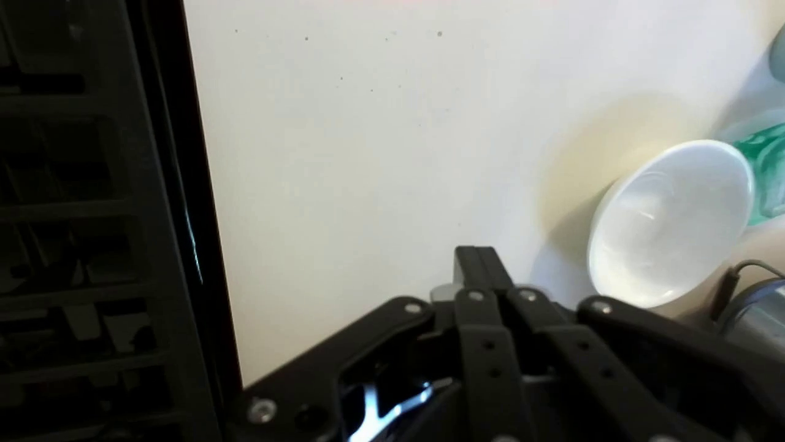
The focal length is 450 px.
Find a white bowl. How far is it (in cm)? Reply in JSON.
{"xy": [671, 215], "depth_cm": 35.0}
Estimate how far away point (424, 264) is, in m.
0.33
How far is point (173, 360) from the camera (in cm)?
28.1
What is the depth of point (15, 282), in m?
0.26
